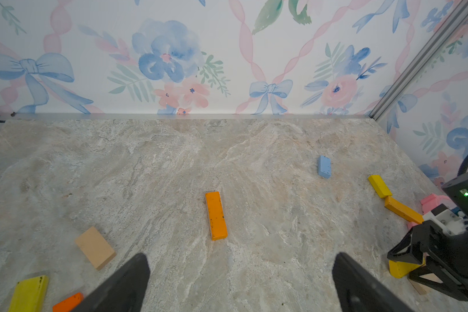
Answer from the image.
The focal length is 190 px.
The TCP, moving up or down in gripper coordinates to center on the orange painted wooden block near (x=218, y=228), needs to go 19.2 centimetres down.
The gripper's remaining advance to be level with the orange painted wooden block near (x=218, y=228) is 19.3 centimetres.
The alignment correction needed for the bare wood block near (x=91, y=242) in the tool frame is 23.5 centimetres to the left and 16.9 centimetres down.
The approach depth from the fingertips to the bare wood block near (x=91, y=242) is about 14.5 centimetres.
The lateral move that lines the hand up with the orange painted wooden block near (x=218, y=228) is 4.4 centimetres to the left.
